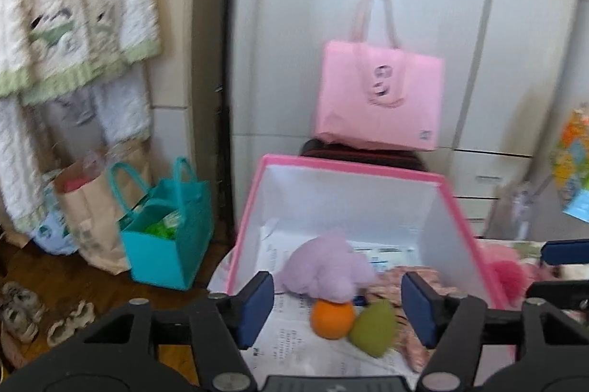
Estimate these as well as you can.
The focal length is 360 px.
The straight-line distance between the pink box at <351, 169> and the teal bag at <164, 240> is 25 inches.
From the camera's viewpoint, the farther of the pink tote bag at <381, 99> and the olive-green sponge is the pink tote bag.
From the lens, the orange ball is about 12 inches away.
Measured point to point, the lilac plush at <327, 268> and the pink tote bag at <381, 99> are 26 inches apart.
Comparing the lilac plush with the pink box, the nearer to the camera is the lilac plush.
